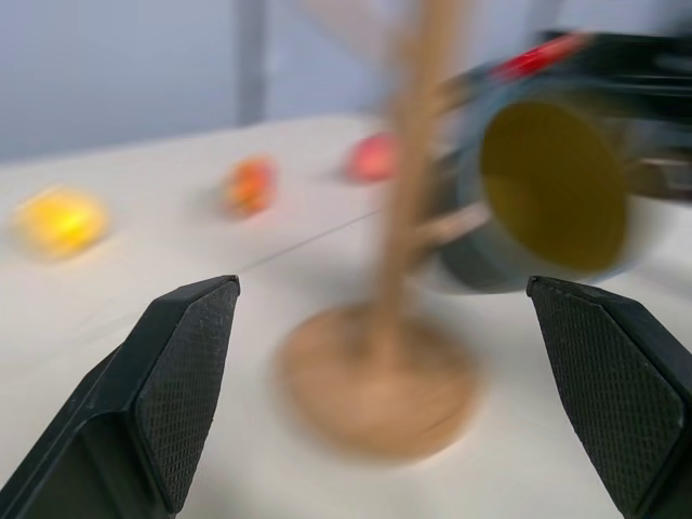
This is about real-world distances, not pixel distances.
The spot at pixel (569, 303) lies at a distance from the spot at pixel (623, 497) of about 1.3 inches.
The distance from the camera to the spot at pixel (644, 467) is 2.4 inches.
Of the pair the spot at pixel (619, 345) and the spot at pixel (402, 61), the one farther out is the spot at pixel (402, 61).
Of the spot at pixel (199, 443) and the spot at pixel (301, 328), the one in front from the camera's view is the spot at pixel (199, 443).
